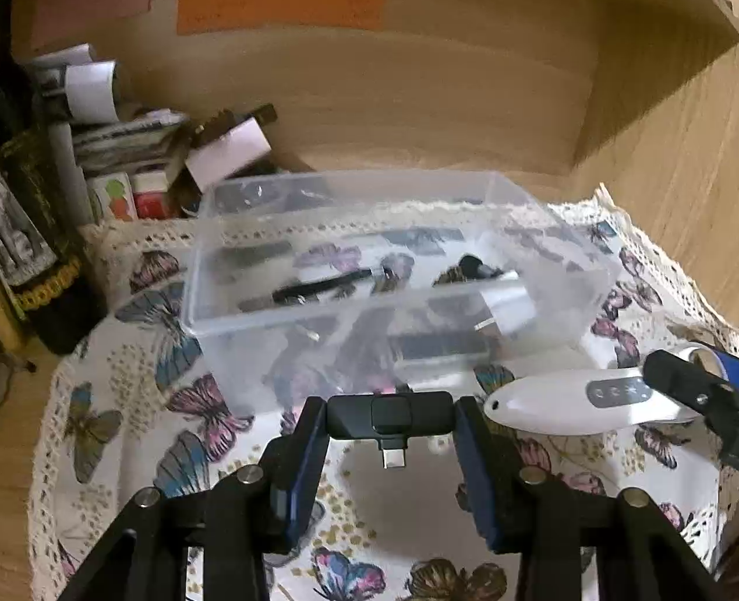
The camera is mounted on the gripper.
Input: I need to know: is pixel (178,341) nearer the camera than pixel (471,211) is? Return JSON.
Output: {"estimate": true}
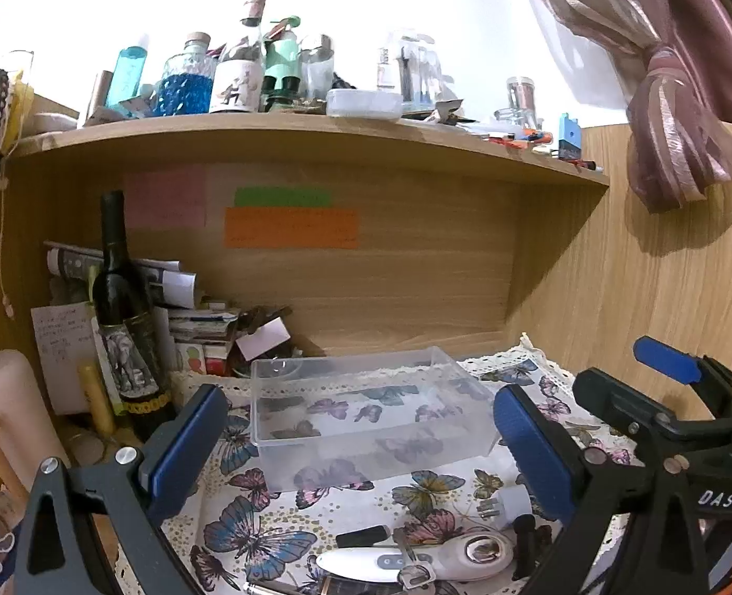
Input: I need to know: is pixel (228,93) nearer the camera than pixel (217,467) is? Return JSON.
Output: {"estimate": true}
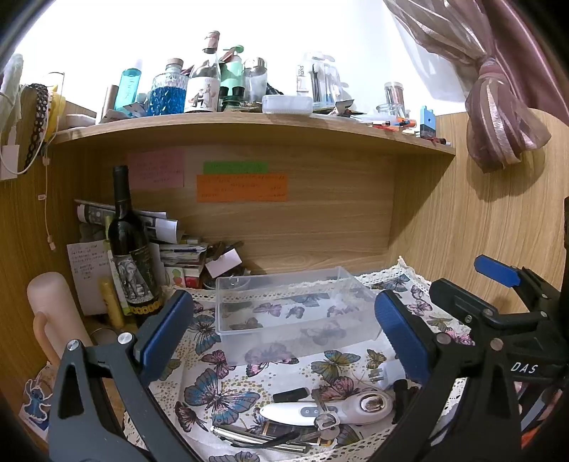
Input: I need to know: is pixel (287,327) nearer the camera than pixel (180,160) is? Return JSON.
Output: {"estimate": true}
